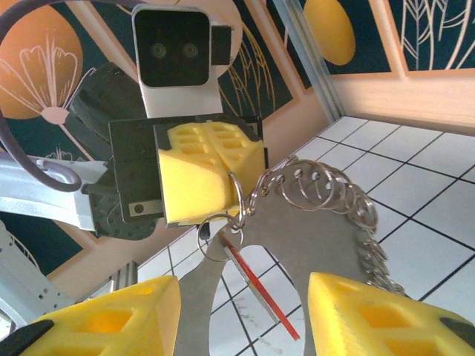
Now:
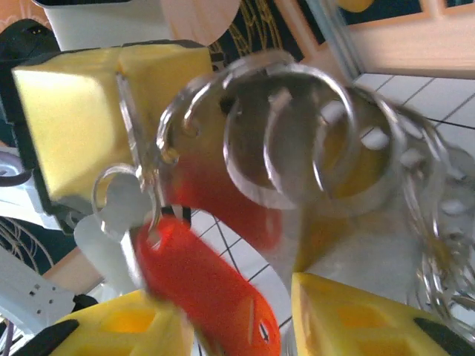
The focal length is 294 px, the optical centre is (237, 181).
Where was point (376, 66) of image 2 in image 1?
[354, 111]
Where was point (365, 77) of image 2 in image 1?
[345, 119]
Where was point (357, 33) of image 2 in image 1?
[338, 81]
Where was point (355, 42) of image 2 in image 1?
[337, 89]
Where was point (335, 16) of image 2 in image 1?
[321, 66]
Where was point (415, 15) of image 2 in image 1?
[385, 73]
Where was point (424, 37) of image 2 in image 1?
[393, 92]
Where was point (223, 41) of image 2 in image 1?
[221, 79]
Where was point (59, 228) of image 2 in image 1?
[94, 229]
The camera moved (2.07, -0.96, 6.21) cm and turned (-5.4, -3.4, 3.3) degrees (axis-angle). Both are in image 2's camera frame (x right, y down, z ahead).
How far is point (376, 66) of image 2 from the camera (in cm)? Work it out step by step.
Match in image 1: (354, 111)
Lens distortion: small
Without the rotation = (354, 111) rotated by (5.4, 3.4, -3.3) degrees = (373, 71)
Disparity in y = 71 - 66 = 5 px, too small to triangulate
Estimated depth ≈ 69.9 cm
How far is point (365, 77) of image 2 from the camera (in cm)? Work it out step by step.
Match in image 1: (345, 119)
Lens distortion: small
Without the rotation = (345, 119) rotated by (5.4, 3.4, -3.3) degrees = (364, 80)
Disparity in y = 80 - 77 = 3 px, too small to triangulate
Estimated depth ≈ 69.9 cm
